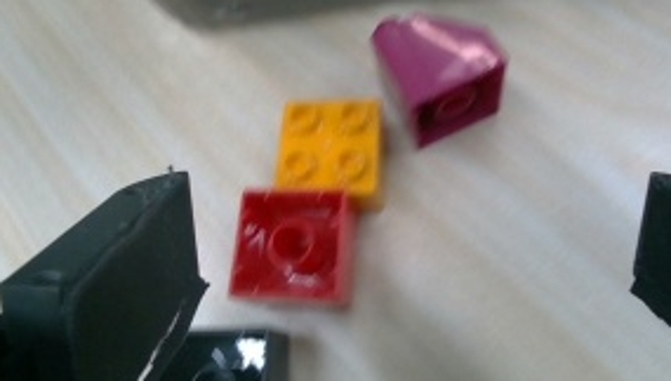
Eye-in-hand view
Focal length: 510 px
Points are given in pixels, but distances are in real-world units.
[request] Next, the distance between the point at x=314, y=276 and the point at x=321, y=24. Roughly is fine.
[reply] Best guess: 103 mm.
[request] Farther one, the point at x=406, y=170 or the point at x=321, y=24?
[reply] The point at x=321, y=24 is deeper.
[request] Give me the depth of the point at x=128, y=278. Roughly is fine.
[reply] It's 72 mm away.
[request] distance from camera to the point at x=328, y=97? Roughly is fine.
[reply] Somewhere near 187 mm.
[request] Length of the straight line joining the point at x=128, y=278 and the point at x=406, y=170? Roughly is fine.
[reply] The distance is about 113 mm.
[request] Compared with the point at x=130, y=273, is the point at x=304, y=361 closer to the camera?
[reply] no
